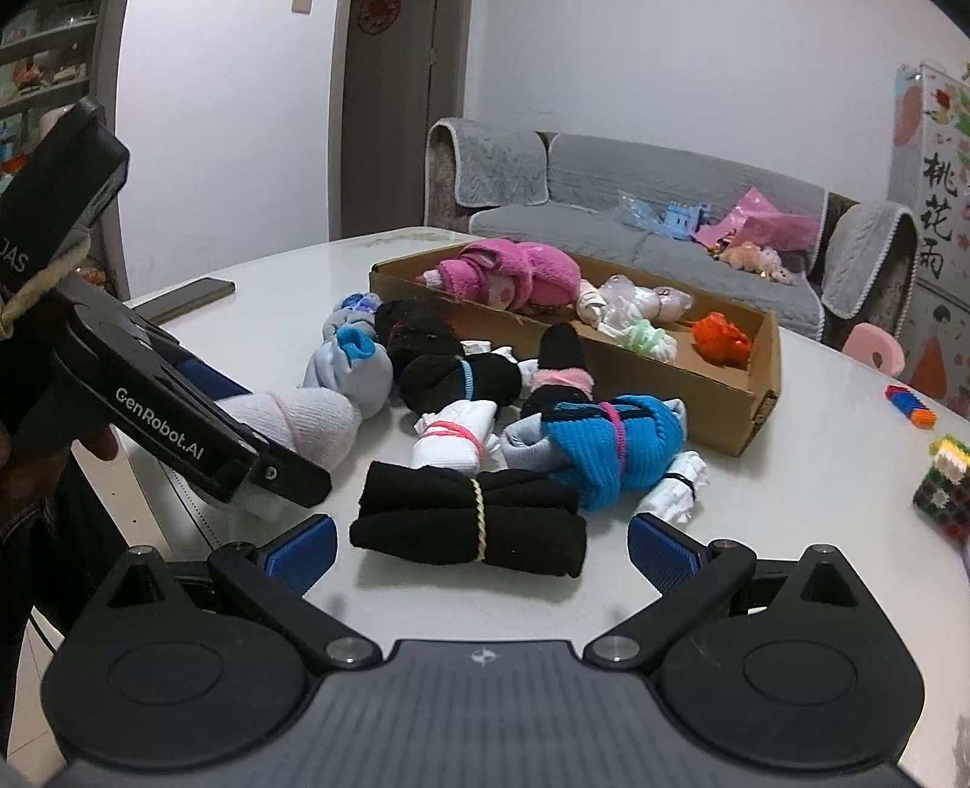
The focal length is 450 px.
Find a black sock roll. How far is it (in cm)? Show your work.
Pixel: (469, 521)
Edge pixels: (465, 562), (473, 475)
Size in pixels = √((473 - 465)² + (562 - 475)²) = 87 px
True size ≈ 3.3 cm
Depth = focal length · true size / size in pixels = 450 · 3.3 / 87 = 17.1 cm
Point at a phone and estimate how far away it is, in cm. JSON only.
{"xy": [191, 296], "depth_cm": 42.2}
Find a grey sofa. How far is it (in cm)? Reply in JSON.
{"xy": [591, 175], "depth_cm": 162.6}
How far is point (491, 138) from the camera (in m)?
1.395
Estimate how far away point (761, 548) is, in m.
0.185
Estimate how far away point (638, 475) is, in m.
0.186
